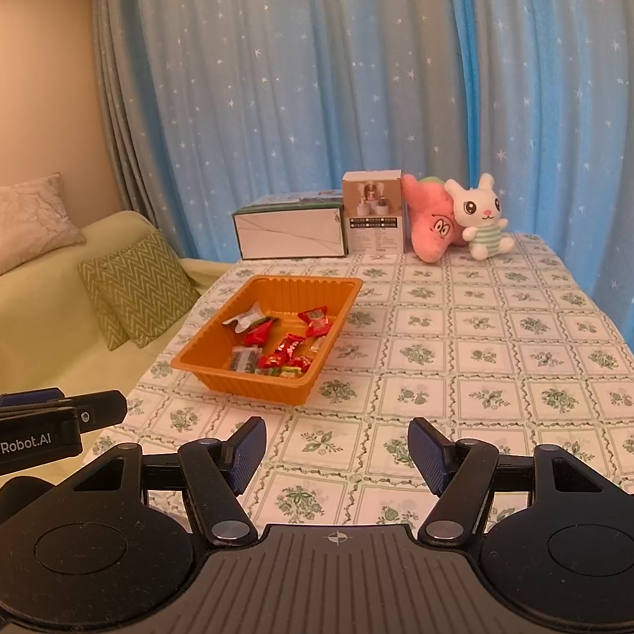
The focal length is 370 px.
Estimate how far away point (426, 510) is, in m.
0.33
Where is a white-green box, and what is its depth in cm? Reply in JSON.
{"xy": [289, 232], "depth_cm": 84.6}
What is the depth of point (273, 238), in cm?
86.3
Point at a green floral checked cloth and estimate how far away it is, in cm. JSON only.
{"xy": [509, 371], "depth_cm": 47.9}
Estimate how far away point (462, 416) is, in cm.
42.7
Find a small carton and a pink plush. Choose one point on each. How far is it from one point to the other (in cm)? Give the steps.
Small carton: at (375, 212), depth: about 79.6 cm
Pink plush: at (433, 225), depth: about 78.0 cm
Difference in the image plane: about 13.5 cm
Depth difference = 79.6 - 78.0 = 1.6 cm
Total distance = sqrt(difference in the image plane^2 + depth difference^2) = sqrt(13.5^2 + 1.6^2) = 13.6 cm
